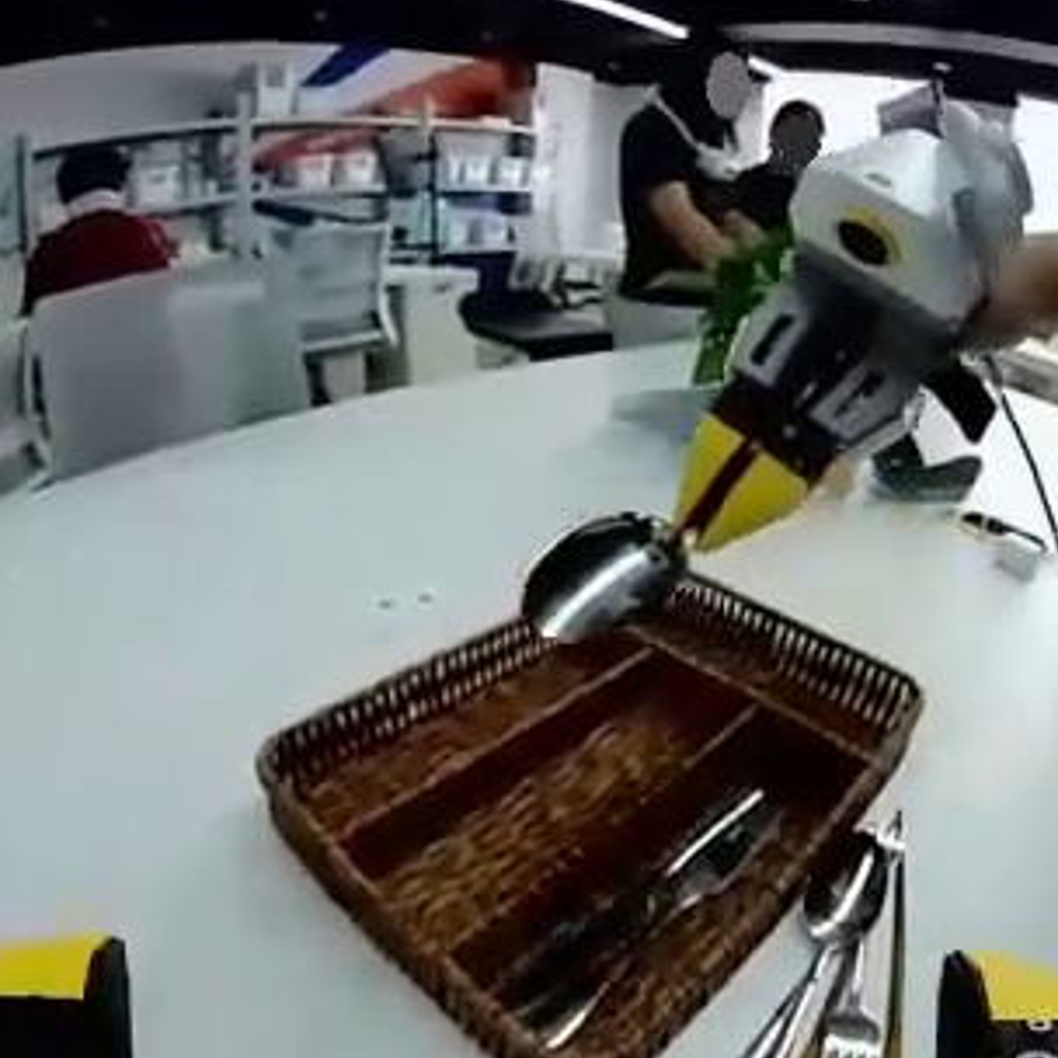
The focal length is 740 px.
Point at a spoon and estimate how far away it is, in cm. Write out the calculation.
Location: (607, 575)
Endpoints: (522, 606), (684, 541)
Size in pixels = √((684 − 522)² + (606 − 541)²) = 175 px
True size ≈ 6.3 cm
Distance from the camera = focal length × true size / size in pixels = 740 × 6.3 / 175 = 26.6 cm
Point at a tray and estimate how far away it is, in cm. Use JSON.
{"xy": [475, 802], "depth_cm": 40.2}
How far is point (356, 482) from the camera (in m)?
0.842
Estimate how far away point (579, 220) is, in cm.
593.4
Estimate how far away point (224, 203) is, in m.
4.549
